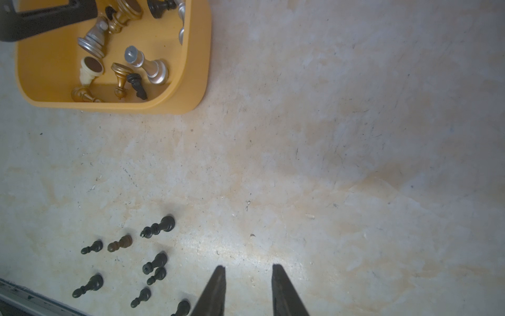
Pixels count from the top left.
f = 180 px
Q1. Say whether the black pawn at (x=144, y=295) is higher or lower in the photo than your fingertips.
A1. lower

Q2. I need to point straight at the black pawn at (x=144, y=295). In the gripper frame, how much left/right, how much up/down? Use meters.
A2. left 0.145 m, down 0.169 m

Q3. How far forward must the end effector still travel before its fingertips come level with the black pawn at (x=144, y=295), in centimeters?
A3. 7.9 cm

